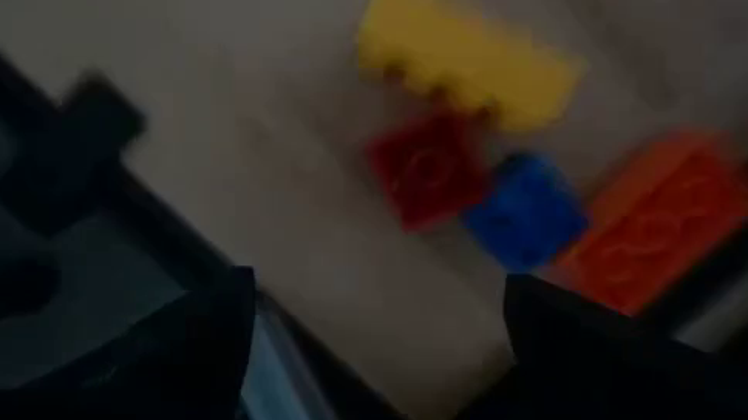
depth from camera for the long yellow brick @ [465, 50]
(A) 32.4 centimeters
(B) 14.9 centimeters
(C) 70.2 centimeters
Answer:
(B)
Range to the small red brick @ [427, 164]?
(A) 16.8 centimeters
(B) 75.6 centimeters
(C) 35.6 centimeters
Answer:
(A)
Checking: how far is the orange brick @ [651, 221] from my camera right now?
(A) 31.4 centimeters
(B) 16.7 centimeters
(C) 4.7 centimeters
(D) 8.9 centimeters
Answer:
(B)
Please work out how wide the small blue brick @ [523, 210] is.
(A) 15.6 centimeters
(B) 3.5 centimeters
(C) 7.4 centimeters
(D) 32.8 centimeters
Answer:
(B)
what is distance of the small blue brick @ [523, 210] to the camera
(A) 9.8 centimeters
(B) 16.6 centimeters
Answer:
(B)
